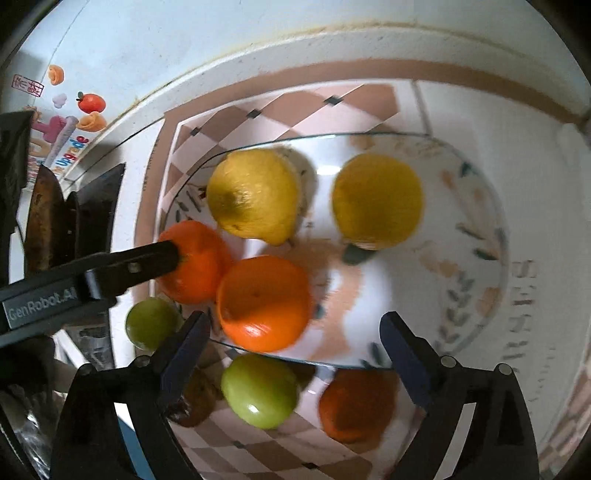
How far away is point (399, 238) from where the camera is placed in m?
0.115

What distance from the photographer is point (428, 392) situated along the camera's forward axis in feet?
0.186

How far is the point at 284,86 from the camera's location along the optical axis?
0.642ft

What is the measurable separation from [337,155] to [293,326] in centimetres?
11.9

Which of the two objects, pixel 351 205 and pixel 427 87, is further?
pixel 427 87

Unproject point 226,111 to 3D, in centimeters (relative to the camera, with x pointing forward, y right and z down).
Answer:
(21.7, -7.7, -15.9)

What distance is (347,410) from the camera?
10.7 centimetres

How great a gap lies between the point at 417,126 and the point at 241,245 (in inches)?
7.12

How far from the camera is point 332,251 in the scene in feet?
0.523

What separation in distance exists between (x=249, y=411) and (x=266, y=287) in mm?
87

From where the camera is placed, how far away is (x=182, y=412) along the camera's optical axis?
139 millimetres

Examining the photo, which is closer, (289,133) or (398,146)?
(398,146)

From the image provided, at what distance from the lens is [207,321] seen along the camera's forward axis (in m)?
0.104

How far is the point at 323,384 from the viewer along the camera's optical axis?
159mm

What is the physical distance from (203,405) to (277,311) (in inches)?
5.26

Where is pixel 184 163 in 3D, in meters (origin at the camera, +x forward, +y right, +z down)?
(0.228, -0.127, -0.102)

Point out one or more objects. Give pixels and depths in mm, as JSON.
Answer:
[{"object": "dark orange fruit", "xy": [355, 403], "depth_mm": 109}]
